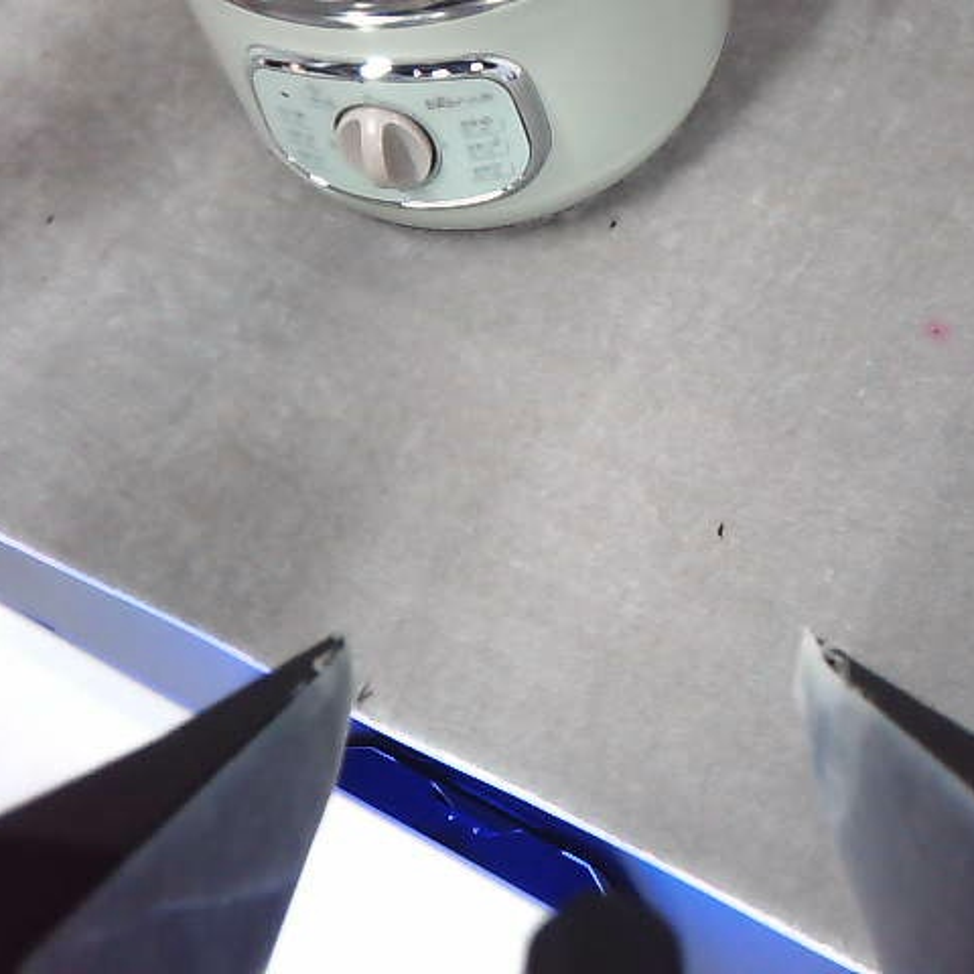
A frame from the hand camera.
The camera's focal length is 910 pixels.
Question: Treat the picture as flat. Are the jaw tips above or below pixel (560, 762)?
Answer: Above

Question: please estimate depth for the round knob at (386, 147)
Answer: About 35.8 centimeters

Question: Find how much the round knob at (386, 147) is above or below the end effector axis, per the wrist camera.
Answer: Up by 6.6 centimeters

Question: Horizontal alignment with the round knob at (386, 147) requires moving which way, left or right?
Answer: Left

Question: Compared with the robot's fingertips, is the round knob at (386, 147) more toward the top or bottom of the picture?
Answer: Top

